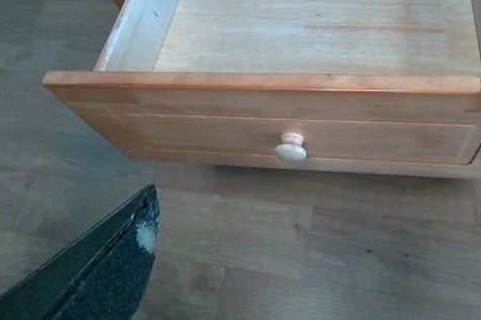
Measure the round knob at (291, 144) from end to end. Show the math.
Physical size: about 2.2 cm
Edges: (291, 133), (291, 162)
Size in the image = 162 - 133 = 29 px
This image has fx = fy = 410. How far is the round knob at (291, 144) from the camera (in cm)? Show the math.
Depth = focal length * physical size / size in the image = 410 * 2.2 / 29 = 31.1 cm
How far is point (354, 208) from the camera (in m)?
0.628
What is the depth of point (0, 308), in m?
0.061
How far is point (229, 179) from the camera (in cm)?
68.5
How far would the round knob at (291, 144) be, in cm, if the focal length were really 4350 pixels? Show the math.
Depth = focal length * physical size / size in the image = 4350 * 2.2 / 29 = 330.0 cm
